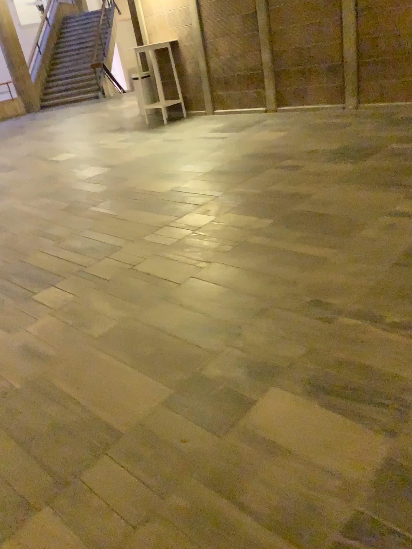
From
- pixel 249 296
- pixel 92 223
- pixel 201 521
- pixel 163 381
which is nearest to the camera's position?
pixel 201 521

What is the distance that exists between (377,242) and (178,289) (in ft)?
3.73

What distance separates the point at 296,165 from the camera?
413cm

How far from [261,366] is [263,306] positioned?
43 centimetres

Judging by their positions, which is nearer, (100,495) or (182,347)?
(100,495)

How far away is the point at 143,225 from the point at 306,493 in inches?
97.7

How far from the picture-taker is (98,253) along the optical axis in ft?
10.2

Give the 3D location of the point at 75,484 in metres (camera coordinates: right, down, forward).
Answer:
(-0.41, 0.69, 1.45)

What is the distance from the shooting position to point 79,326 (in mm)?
2305

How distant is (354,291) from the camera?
2146mm

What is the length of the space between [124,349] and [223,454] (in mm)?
772

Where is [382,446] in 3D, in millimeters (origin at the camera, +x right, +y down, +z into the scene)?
(535, 537, 1378)

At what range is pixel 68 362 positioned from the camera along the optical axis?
6.70 ft

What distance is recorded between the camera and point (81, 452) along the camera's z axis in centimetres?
156

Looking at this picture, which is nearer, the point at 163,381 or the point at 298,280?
the point at 163,381

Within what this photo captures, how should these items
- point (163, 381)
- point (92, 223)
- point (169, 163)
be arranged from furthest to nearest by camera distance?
point (169, 163) → point (92, 223) → point (163, 381)

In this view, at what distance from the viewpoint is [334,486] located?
1.28 m

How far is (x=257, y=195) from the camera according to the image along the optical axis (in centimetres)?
360

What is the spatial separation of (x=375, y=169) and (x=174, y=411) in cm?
280

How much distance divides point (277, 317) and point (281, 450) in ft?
2.43

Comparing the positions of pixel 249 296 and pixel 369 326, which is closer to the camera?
pixel 369 326

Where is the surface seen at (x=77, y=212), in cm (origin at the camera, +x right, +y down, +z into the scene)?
(-113, -50, 402)

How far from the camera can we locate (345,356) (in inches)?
69.7
